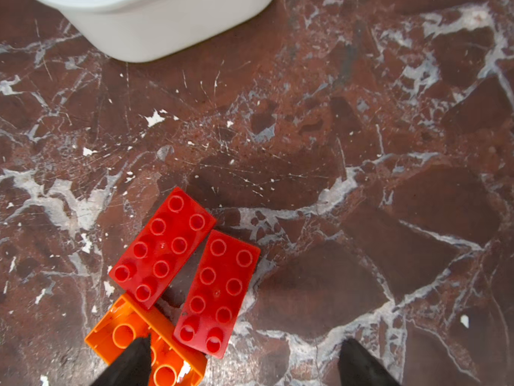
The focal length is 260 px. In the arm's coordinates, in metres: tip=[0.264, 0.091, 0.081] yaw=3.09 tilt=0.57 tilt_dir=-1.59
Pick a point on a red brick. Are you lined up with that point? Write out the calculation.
Red brick: pixel (217, 291)
Spot straight below the gripper: (240, 307)
Error right in the picture ~ -0.013 m
Error up in the picture ~ 0.008 m
Picture right, in the arm's axes = (cos(yaw), sin(yaw)) = (cos(3.09), sin(3.09)) = (-0.999, 0.052)
Picture up, in the arm's axes = (-sin(yaw), cos(yaw)) = (-0.052, -0.999)
Move = error right * picture right + error up * picture up = -0.013 * (-0.999, 0.052) + 0.008 * (-0.052, -0.999) = (0.013, -0.009) m
Target = tip + move = (0.264, 0.091) + (0.013, -0.009) = (0.277, 0.082) m
Length of the move = sqrt(0.013**2 + (-0.009)**2) = 0.016 m
Lined up (within 0.02 m)? 0.016 < 0.02, so yes
